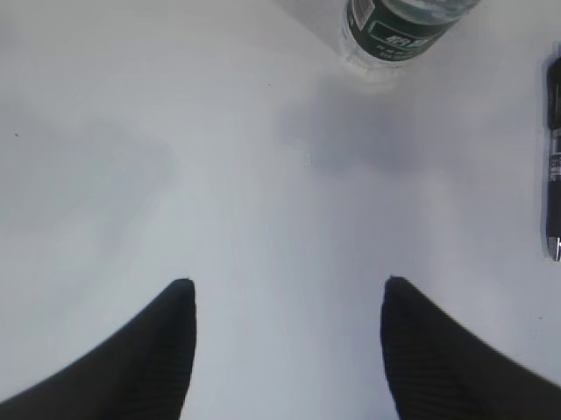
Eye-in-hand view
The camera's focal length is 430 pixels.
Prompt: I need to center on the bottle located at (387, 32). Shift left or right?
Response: Right

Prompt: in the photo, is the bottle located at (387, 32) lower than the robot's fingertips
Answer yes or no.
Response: No

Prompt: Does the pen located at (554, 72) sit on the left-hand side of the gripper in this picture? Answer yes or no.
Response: No

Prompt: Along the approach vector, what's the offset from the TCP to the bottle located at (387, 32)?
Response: 13.3 cm

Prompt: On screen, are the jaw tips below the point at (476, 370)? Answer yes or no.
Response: No

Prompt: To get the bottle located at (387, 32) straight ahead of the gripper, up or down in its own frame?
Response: Up

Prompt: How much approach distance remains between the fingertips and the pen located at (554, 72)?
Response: 19.1 cm

